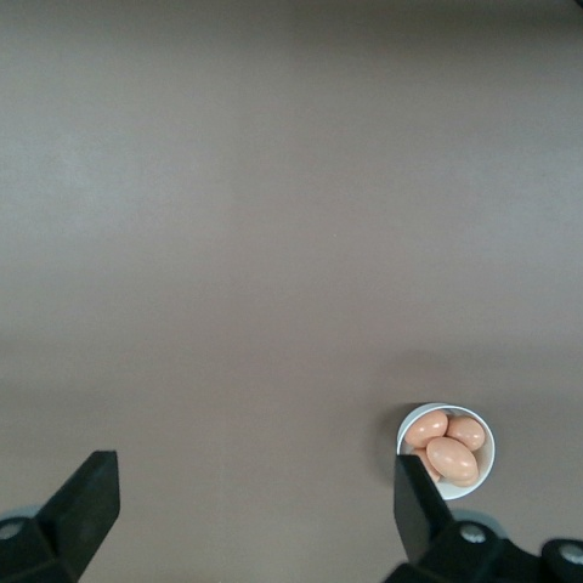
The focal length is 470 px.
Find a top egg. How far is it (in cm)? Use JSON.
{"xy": [430, 425], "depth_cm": 56.2}
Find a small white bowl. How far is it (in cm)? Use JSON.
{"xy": [485, 456], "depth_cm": 56.3}
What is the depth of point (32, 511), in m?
0.607
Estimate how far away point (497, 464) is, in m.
0.613
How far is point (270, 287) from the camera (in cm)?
58.2
